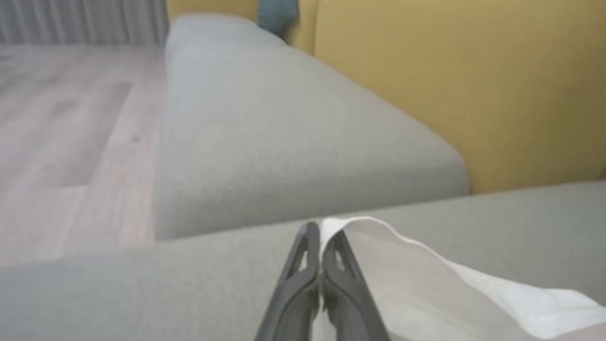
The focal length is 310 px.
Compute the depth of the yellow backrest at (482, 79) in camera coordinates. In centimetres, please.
59.7 centimetres
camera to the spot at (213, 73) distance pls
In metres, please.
0.850 metres
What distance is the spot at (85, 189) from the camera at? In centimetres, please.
96.7 centimetres
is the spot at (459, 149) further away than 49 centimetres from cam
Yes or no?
yes
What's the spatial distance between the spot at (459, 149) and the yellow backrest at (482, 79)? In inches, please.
5.6 inches
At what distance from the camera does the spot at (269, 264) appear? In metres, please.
0.261 metres
